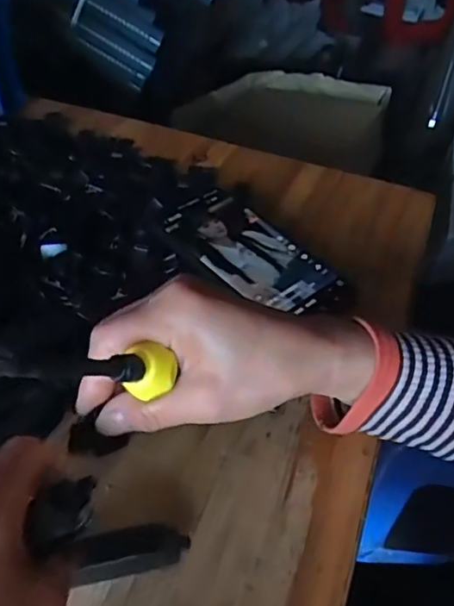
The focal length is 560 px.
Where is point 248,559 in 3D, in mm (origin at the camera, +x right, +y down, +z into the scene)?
(11, 130, 283)

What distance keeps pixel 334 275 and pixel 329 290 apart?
16mm

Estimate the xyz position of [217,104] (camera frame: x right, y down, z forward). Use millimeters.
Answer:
(-18, -400, 1149)

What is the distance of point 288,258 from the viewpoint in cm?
43.3

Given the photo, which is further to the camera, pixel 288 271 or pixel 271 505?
pixel 288 271

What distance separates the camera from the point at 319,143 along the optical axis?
1.183 meters

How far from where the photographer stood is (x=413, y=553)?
0.842 m

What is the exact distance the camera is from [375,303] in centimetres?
42.7

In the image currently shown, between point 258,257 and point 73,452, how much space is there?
19.6cm

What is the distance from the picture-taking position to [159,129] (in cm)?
58.6

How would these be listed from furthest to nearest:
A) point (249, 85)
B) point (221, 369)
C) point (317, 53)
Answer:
point (317, 53) → point (249, 85) → point (221, 369)

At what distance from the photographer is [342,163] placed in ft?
3.949

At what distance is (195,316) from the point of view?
25.2 centimetres

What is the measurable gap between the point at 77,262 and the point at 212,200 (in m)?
0.127

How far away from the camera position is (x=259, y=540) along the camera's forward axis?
289mm

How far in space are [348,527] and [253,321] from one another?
132mm

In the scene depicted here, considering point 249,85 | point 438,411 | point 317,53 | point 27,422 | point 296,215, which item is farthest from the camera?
point 317,53

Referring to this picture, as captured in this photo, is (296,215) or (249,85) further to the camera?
(249,85)

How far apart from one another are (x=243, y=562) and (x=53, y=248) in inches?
10.10

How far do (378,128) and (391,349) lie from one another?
96.0cm

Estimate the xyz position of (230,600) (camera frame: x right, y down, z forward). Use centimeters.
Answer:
(0.2, 14.5, 27.0)

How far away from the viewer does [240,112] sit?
116.0cm

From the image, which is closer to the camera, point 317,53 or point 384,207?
point 384,207
